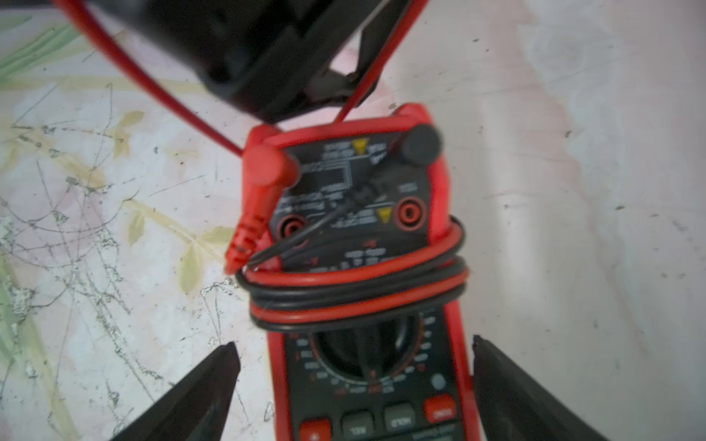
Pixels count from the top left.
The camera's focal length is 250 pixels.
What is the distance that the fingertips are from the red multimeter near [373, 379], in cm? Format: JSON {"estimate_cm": 1.1}
